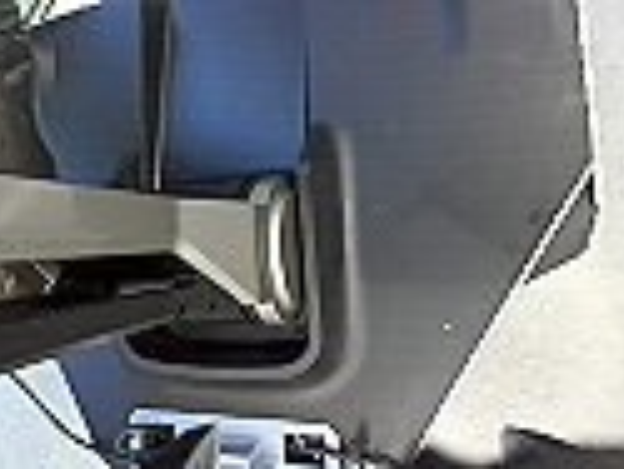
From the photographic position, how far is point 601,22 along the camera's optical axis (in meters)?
0.572

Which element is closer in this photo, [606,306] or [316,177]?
[316,177]

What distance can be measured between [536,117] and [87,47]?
0.466 m

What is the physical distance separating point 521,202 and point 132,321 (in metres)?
0.292

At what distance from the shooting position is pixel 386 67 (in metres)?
0.387

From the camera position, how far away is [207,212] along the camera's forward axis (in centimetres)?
27.4

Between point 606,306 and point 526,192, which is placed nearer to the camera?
point 526,192

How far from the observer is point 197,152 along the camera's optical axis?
1.529 ft

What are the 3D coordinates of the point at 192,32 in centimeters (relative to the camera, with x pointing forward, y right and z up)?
(47.9, -12.8, 21.7)

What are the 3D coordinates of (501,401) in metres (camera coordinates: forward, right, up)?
(0.616, 0.255, -0.226)

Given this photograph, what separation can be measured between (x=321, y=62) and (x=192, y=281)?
0.239 meters

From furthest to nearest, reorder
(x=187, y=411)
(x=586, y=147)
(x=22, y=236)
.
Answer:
(x=187, y=411)
(x=586, y=147)
(x=22, y=236)

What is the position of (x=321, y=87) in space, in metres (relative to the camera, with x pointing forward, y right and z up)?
(0.398, 0.009, 0.130)

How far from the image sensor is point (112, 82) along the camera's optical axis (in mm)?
490

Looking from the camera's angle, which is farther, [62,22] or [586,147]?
[62,22]

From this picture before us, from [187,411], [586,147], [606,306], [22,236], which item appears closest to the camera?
[22,236]

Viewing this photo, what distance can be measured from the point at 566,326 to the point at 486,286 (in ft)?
0.995

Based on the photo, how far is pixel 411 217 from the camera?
0.371 m

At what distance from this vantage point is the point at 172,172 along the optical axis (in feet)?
1.554

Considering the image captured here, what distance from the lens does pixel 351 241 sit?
379 millimetres

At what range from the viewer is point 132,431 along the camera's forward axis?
456 millimetres

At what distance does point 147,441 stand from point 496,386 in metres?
0.448

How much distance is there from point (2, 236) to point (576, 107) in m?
0.376
